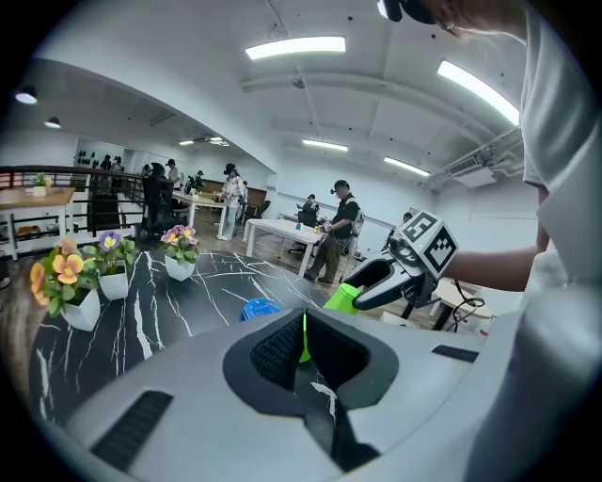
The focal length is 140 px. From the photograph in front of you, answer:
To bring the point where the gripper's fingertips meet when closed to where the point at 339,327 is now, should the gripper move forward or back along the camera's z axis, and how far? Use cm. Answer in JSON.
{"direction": "back", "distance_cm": 3.5}

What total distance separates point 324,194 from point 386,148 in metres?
2.282

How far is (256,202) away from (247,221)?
3.596 meters

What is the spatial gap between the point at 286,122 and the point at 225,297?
446.6 cm

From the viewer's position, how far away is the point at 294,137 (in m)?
3.896

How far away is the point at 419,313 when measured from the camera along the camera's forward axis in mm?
1922

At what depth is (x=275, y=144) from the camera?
13.172ft

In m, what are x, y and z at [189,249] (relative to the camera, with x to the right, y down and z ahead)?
(-0.302, 0.024, 0.322)

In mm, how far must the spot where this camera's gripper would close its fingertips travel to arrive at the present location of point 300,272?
1501

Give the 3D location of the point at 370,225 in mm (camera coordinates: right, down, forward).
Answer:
(2142, -461, 4260)

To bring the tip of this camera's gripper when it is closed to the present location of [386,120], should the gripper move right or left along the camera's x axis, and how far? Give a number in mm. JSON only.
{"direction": "right", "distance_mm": 1712}

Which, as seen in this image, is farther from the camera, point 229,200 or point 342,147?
point 342,147

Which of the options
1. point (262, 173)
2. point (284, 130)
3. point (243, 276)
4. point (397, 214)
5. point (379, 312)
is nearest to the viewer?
point (243, 276)

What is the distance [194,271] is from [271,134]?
4636 mm

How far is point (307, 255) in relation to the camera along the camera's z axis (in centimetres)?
153.1

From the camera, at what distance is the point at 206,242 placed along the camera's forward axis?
2332 millimetres

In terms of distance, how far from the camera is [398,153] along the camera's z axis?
122.80 inches

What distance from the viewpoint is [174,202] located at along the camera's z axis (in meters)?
2.063

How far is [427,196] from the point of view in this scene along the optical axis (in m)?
3.726

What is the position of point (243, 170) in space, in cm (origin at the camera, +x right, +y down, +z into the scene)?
(-210.5, -245.1, 454.2)

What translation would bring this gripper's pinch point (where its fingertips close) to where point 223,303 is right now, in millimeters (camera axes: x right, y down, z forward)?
(-212, 111, 211)

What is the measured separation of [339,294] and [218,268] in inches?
17.21

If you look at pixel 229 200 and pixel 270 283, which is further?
pixel 229 200

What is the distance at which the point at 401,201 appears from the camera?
13.122 feet

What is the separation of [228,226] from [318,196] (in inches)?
115.78

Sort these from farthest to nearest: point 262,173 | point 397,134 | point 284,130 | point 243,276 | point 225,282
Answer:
point 262,173 → point 284,130 → point 397,134 → point 243,276 → point 225,282
